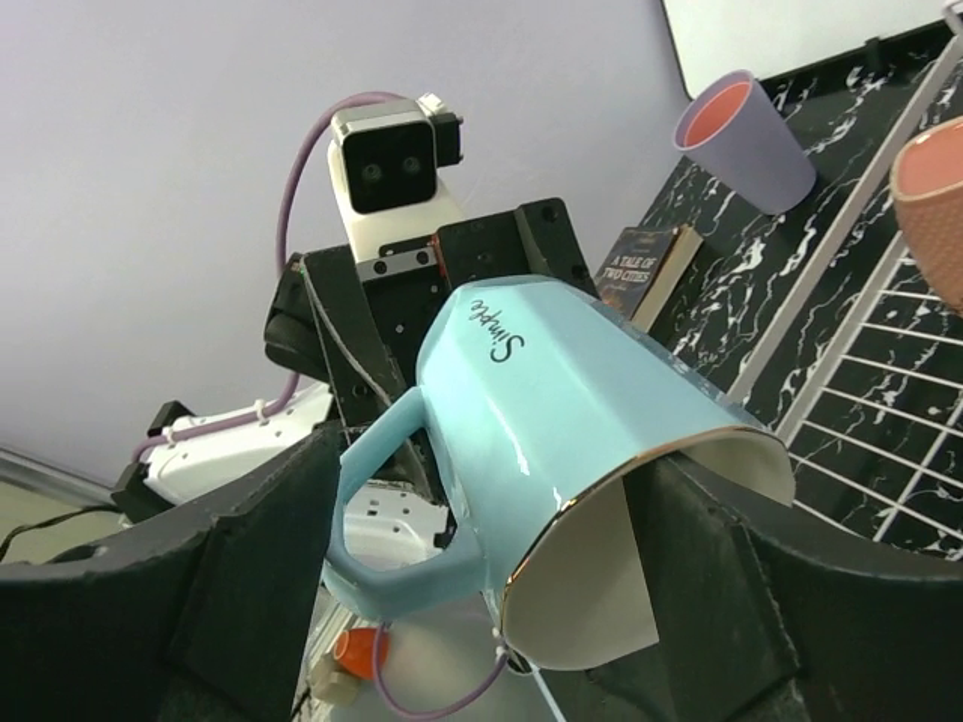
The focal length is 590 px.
Input: Which side of the light blue cup at (x=543, y=397) needs a block so the mauve cup at (x=733, y=134) can't slide sideways into it, right or left, from the camera's view? Answer in JSON.
Output: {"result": "right"}
Input: Suppose the picture is shown in a mirror. Does the mauve cup at (x=733, y=134) then appear on the right? Answer in JSON.
Output: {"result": "no"}
Input: To bring the camera into contact with one of the mauve cup at (x=733, y=134) or the light blue cup at (x=543, y=397), which needs more travel? Answer in JSON.
Output: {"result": "the mauve cup"}
